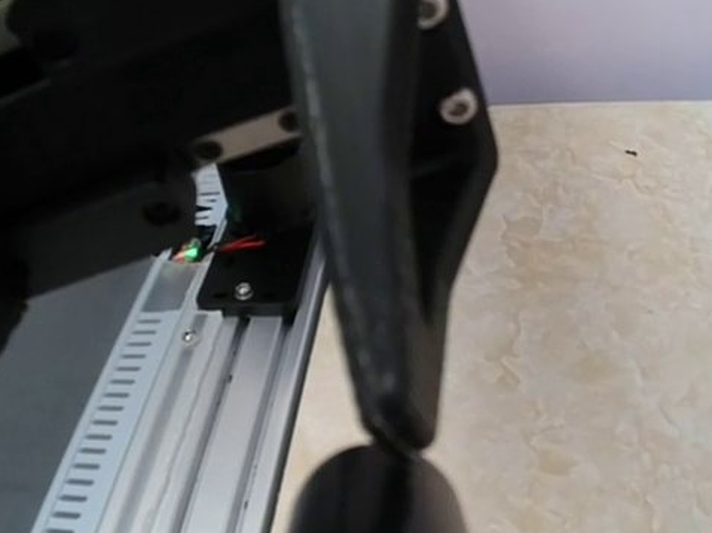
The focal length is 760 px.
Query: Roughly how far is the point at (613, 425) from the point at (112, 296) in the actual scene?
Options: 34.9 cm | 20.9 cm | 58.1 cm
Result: 34.9 cm
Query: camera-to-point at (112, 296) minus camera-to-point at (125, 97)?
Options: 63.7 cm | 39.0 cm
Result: 39.0 cm
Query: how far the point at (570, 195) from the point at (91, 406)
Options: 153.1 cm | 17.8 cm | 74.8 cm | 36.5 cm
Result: 36.5 cm
